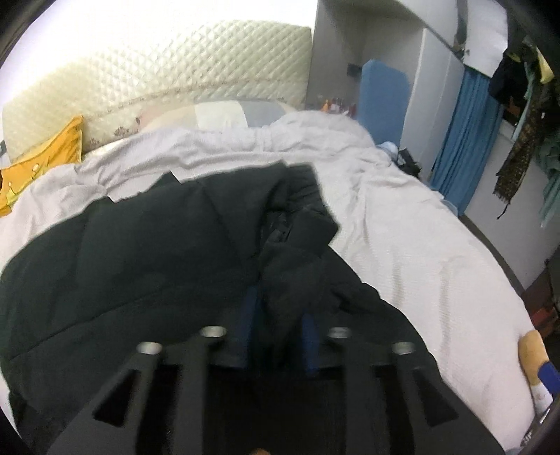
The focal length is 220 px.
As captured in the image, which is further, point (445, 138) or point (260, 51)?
point (445, 138)

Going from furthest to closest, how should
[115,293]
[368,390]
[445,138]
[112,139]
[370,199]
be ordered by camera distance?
[445,138]
[112,139]
[370,199]
[115,293]
[368,390]

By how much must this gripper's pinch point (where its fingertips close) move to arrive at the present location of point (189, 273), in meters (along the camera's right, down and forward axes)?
(-0.073, -0.002, 0.040)

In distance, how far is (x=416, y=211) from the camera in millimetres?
450

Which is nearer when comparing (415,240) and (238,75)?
(415,240)

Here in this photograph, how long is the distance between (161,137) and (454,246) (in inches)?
31.26

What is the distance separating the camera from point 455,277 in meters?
0.313

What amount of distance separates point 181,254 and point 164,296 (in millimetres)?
39

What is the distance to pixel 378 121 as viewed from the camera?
2.664 ft

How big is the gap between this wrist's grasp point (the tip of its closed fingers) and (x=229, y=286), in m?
0.059

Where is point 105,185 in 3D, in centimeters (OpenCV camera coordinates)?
(-42.5, -12.2, 40.6)

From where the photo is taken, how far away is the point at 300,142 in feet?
1.954

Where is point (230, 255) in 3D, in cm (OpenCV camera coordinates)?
(-3.9, 1.8, 18.5)

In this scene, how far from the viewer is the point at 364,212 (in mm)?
432

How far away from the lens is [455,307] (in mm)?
268

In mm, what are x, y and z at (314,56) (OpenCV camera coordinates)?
(213, -976, 880)

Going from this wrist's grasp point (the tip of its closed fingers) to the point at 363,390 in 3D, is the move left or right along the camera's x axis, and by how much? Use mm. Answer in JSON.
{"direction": "right", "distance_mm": 25}

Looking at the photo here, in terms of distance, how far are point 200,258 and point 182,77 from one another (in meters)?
0.965

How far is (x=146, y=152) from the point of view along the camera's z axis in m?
0.459

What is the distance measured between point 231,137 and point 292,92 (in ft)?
2.219

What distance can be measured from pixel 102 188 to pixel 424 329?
71.8 cm

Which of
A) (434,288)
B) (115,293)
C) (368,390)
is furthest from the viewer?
(434,288)

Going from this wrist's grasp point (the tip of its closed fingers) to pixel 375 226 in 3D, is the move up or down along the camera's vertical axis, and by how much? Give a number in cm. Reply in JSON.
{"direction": "up", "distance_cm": 5.0}

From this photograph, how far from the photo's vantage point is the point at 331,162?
1.822ft

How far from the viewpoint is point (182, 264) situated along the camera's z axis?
0.558 feet

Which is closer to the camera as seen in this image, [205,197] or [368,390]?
[368,390]

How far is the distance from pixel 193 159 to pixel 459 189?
1.890 m
